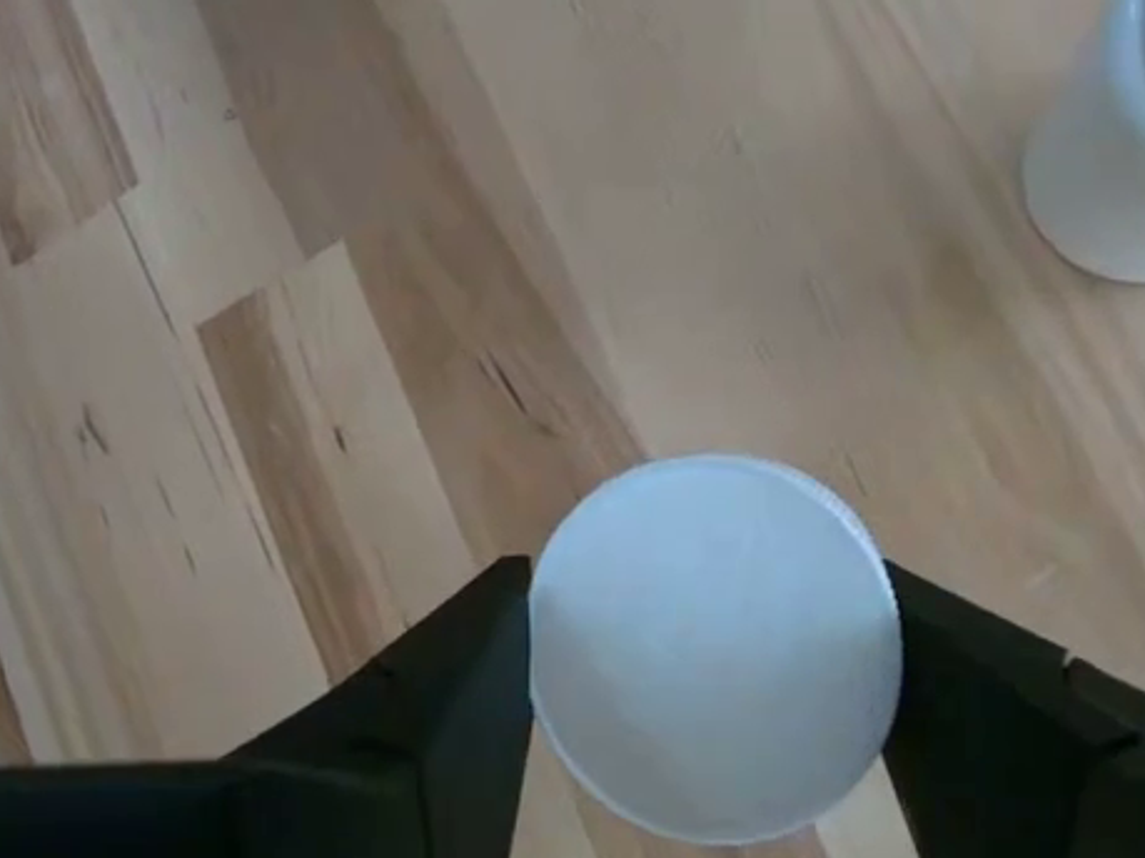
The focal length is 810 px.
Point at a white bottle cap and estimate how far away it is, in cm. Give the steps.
Location: (719, 659)
Edge pixels: (710, 457), (722, 843)
Size in the image = sqrt((722 - 710)^2 + (843 - 457)^2) = 386 px
Real size ≈ 4.1 cm
Depth = focal length * real size / size in the image = 810 * 4.1 / 386 = 8.6 cm
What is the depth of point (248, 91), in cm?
19.0
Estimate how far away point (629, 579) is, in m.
0.088
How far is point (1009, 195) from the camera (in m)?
0.146
